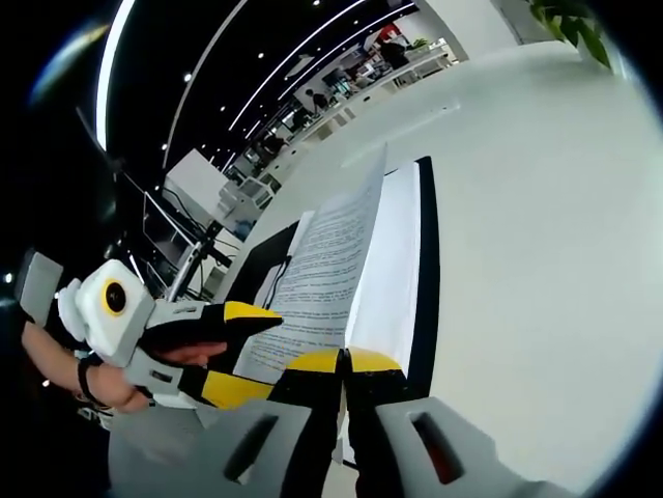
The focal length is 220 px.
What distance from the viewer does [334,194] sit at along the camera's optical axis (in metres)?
0.381

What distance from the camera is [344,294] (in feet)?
0.606

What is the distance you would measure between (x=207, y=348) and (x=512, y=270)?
9.87 inches

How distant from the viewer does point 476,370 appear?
86 mm

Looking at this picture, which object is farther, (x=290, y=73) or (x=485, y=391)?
(x=290, y=73)

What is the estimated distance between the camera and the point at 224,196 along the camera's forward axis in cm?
346.6

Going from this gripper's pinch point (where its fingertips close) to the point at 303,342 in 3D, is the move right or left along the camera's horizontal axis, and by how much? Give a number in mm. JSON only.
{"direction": "left", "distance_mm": 36}

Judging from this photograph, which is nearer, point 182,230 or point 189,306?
point 189,306

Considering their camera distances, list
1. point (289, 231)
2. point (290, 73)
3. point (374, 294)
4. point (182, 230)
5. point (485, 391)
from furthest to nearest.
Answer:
1. point (290, 73)
2. point (182, 230)
3. point (289, 231)
4. point (374, 294)
5. point (485, 391)

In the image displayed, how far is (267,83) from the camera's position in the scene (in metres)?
4.051

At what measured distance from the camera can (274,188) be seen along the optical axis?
10.462 feet

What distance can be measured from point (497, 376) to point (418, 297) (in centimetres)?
7.7

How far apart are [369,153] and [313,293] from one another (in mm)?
321

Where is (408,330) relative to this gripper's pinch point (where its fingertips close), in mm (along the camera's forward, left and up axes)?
(0, -38, 14)

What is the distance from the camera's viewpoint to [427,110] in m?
0.363

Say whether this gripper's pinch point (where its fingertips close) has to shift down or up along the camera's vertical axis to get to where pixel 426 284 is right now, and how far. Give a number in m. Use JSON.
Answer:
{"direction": "up", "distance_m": 0.040}

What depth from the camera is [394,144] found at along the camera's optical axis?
35.0 centimetres

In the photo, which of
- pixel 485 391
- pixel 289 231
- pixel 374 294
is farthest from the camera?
pixel 289 231

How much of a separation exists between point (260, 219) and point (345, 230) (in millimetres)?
599

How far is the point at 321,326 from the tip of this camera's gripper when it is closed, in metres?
0.055

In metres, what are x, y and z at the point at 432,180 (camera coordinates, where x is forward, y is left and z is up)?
(0.211, -0.099, 0.079)

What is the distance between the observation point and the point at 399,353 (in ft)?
0.390

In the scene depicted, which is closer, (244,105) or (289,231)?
(289,231)

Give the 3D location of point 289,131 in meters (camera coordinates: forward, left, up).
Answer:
(4.701, 1.252, 3.023)

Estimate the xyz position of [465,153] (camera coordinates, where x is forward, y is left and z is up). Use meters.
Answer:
(0.199, -0.141, 0.114)

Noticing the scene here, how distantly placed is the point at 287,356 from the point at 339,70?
5809 mm

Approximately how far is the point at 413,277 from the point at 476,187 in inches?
4.09
